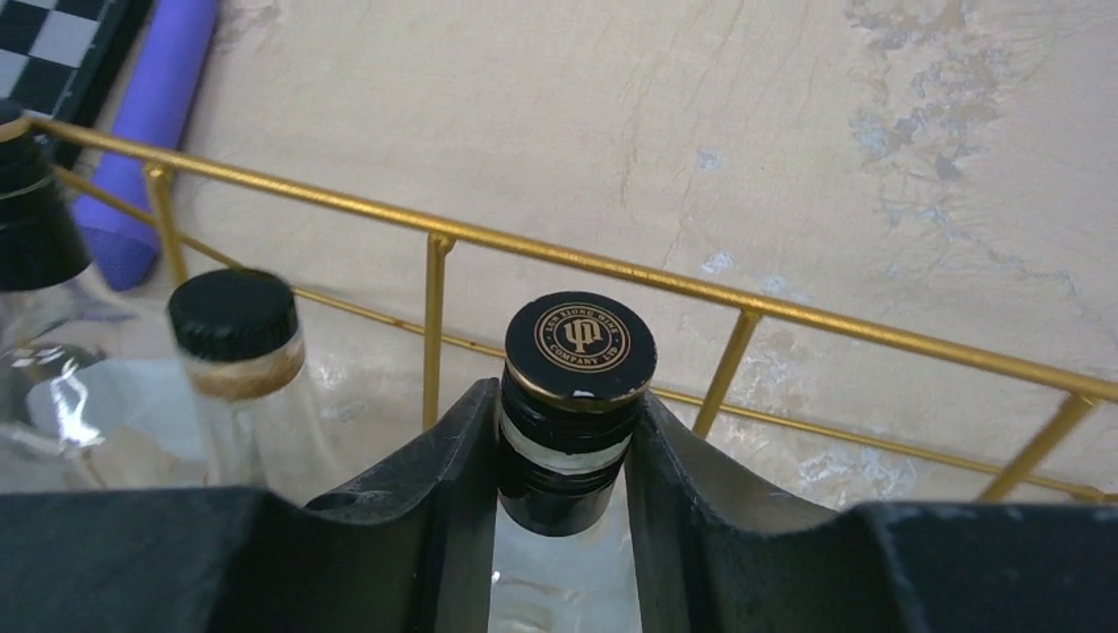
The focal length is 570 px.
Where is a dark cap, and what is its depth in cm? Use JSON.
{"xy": [580, 346], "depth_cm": 10.8}
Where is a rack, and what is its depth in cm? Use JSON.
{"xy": [1088, 392], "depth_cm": 13.8}
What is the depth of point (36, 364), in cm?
17.6
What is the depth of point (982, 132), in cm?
37.0
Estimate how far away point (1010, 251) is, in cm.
35.5
